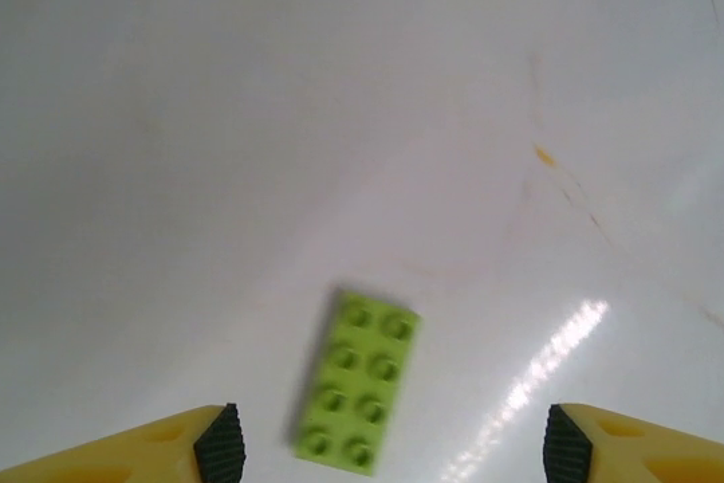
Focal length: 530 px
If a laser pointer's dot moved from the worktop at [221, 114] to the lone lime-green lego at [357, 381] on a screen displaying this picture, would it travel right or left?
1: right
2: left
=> 1
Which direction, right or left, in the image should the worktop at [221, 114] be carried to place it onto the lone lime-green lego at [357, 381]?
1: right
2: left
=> 1
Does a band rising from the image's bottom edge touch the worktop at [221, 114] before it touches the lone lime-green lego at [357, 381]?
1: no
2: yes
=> 1
